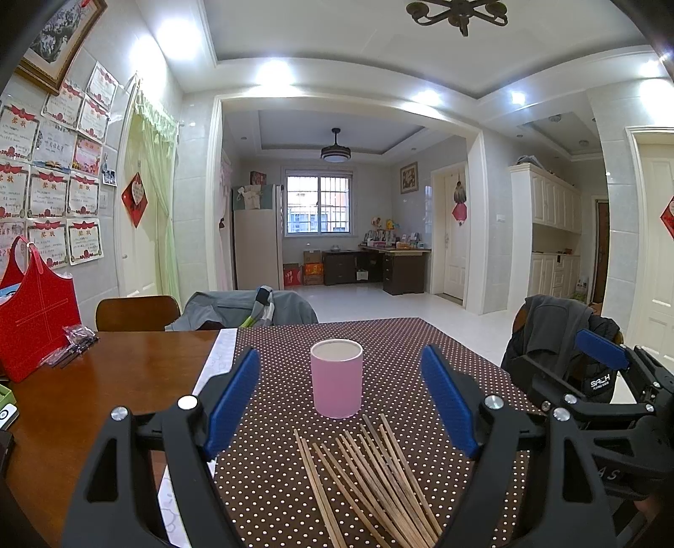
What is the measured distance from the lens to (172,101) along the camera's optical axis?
1.475 meters

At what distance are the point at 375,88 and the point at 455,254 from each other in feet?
8.245

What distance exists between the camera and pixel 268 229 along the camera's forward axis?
11.606ft

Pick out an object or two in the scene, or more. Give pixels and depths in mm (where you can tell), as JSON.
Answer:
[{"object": "brown dotted tablecloth", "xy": [392, 342], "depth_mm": 640}, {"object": "small plastic packet", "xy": [76, 342]}, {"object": "red bag", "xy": [33, 312]}, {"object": "pink cylindrical cup", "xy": [337, 377], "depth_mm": 345}, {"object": "bare wooden table", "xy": [84, 379]}]

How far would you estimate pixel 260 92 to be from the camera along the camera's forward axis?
1.902 m

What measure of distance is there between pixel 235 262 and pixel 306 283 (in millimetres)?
1469

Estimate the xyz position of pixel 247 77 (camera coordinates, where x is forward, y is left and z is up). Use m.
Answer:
(1.704, 0.833, 1.866)

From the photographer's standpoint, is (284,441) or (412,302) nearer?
(284,441)

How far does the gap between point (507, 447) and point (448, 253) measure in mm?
3967

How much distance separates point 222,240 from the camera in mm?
2658

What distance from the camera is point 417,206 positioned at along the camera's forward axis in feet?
13.603

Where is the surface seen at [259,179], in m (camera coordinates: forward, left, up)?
(3.648, 1.233, 1.583)

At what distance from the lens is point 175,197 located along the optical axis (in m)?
1.882

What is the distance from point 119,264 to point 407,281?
11.851 ft

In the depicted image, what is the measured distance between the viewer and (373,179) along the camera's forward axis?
190.56 inches

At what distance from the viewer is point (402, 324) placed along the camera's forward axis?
76.7cm

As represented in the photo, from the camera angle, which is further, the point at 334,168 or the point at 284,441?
the point at 334,168

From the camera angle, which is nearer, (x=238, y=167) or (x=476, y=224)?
(x=476, y=224)
